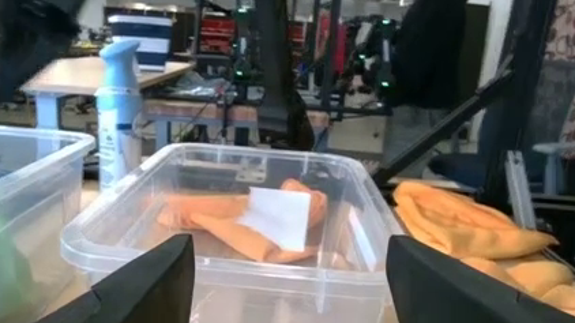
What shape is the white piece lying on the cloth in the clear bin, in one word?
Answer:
Rectangular
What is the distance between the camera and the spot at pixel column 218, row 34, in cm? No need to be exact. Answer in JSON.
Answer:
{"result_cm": 407}
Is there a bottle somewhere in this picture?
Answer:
Yes, there is a bottle in the picture.
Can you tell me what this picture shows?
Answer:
A gripper's two dark fingers point toward a clear plastic bin holding orange cloth and a white piece, with more orange cloth to the right and a cluttered workshop behind.
